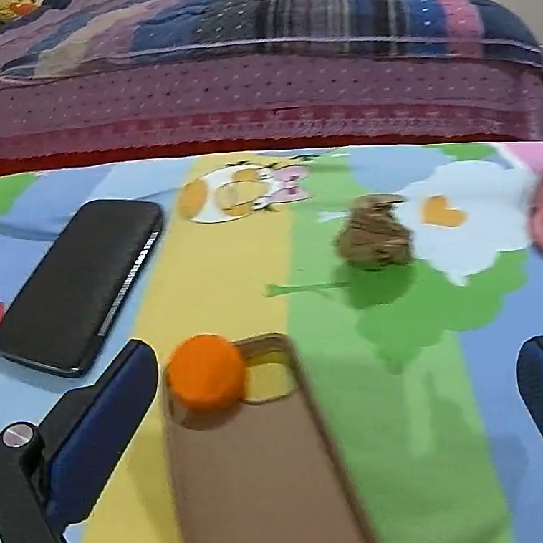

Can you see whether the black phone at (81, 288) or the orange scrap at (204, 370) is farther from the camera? The black phone
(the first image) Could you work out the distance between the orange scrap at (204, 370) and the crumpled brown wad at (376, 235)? About 0.126 meters
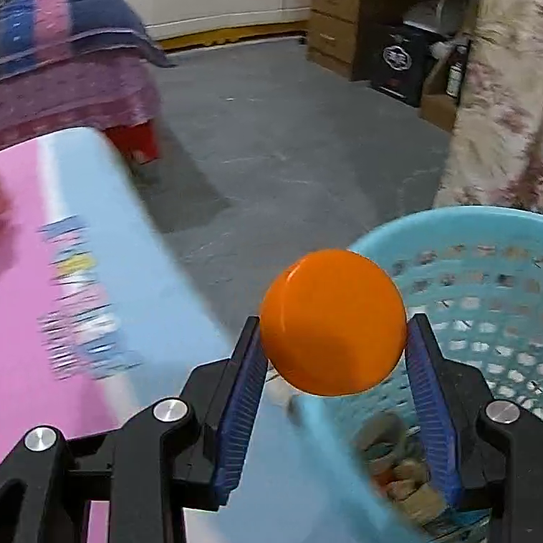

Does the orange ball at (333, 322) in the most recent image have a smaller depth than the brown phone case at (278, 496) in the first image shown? Yes
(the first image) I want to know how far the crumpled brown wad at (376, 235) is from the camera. About 0.265 meters
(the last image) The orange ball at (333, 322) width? About 0.039 meters
